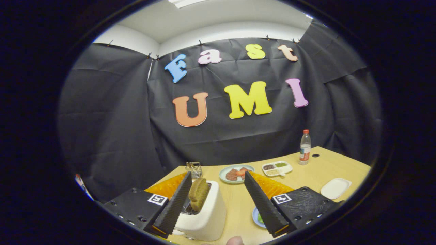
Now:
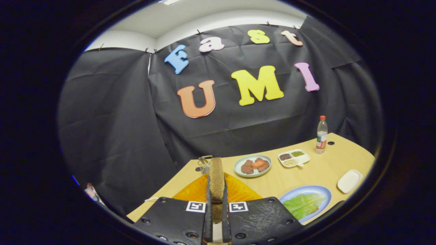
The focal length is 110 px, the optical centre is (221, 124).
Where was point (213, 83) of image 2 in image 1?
[207, 95]
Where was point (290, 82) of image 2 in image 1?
[280, 98]
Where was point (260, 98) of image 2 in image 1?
[249, 113]
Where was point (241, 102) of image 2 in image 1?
[231, 116]
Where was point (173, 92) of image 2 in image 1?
[168, 100]
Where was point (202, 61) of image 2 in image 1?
[199, 72]
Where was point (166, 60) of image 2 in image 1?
[166, 67]
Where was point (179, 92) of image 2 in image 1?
[174, 101]
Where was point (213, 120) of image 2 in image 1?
[203, 130]
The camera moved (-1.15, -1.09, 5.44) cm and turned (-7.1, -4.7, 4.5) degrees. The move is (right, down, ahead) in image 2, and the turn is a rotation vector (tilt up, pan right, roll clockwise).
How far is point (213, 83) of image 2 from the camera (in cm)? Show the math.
Match in image 1: (207, 95)
Lens distortion: too large to triangulate
Estimated depth ≈ 83.0 cm
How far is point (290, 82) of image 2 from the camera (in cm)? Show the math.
Match in image 1: (280, 98)
Lens distortion: too large to triangulate
Estimated depth ≈ 70.6 cm
